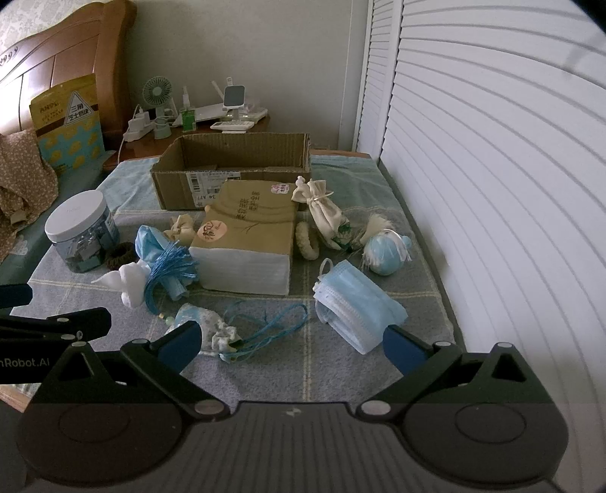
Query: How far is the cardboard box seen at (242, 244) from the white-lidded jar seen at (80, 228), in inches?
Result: ~8.3 in.
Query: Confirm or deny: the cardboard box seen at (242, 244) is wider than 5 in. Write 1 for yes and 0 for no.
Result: 0
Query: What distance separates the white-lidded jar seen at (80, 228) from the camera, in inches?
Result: ~10.5 in.
